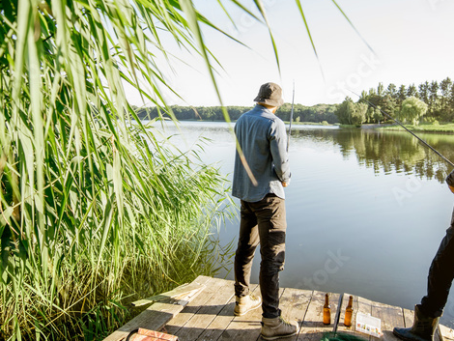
1. Can you tell how far the man in blue shirt @ <261, 208> is from the camera? Answer in cm.
315
2. Not the pixel distance, the real one: how far is the man in blue shirt @ <261, 208> from the dark trousers @ <271, 249>? Answer in cm.
29
3. If I'm looking through this camera, how far away is the dark trousers @ <271, 249>? Answer in cm.
311
4. Along the viewing direction, how far away is the point at <276, 336>? Answer in cm.
310
